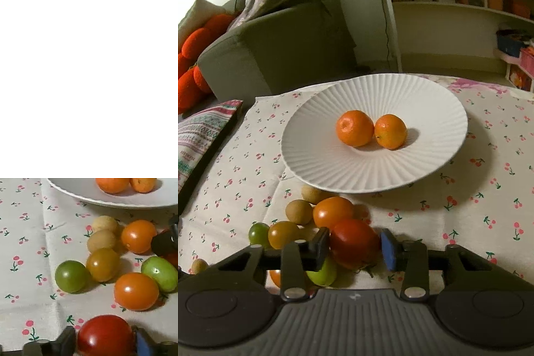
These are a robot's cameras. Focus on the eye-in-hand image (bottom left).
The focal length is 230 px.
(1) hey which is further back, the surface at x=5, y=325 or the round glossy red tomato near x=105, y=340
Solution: surface at x=5, y=325
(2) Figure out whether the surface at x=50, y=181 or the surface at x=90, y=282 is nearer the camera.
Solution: surface at x=90, y=282
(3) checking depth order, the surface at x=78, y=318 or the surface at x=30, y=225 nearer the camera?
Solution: surface at x=78, y=318
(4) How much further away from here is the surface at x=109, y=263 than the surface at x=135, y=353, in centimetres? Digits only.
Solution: 3.5
